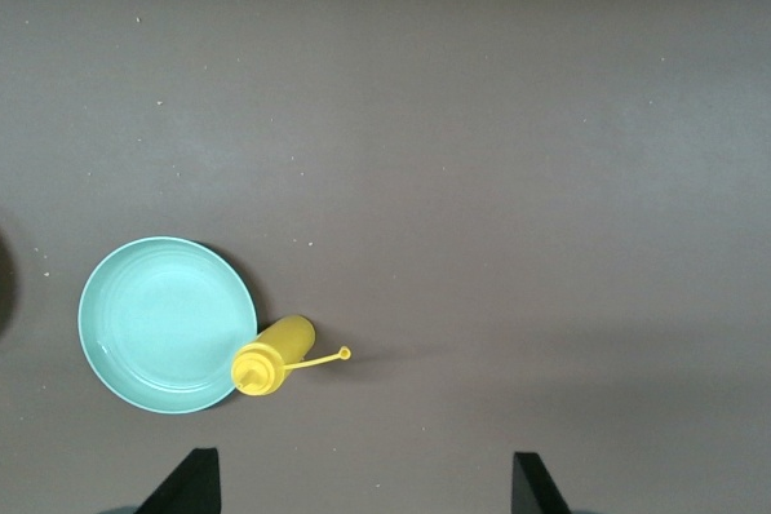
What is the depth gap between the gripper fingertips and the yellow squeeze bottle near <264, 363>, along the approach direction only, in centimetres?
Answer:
25.2
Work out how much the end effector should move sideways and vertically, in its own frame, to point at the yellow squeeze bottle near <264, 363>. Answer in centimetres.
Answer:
10.4 to the left, 3.8 down
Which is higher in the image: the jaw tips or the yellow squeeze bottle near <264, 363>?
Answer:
the yellow squeeze bottle near <264, 363>
